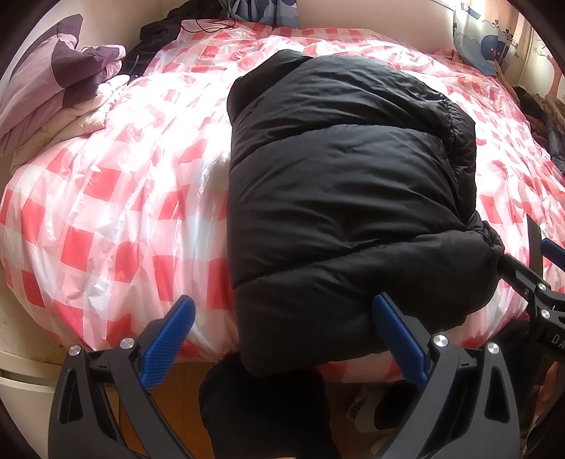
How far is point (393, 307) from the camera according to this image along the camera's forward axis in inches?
3.60

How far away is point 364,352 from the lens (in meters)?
0.116

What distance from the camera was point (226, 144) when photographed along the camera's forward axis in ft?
1.177

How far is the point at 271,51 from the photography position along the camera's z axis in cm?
56.9

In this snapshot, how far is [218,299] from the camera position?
0.225m

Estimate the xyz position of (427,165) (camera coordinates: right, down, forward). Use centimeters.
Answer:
(10.9, -5.5, 13.2)

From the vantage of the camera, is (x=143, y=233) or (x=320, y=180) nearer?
(x=320, y=180)

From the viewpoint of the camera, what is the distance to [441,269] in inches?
4.11

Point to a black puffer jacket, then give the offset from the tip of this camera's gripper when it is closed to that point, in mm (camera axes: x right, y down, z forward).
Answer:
(346, 197), offset (39, -60, -1)

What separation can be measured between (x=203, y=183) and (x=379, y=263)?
0.276m

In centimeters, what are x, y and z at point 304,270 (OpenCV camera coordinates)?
(1.2, 2.0, 12.8)

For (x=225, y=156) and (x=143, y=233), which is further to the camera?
(x=225, y=156)

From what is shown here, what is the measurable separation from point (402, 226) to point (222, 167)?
0.934ft

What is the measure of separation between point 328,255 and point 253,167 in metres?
0.096

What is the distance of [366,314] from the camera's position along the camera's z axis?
111 millimetres

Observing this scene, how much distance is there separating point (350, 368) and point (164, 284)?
242 millimetres

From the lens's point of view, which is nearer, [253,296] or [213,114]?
[253,296]

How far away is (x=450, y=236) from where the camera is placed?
111mm
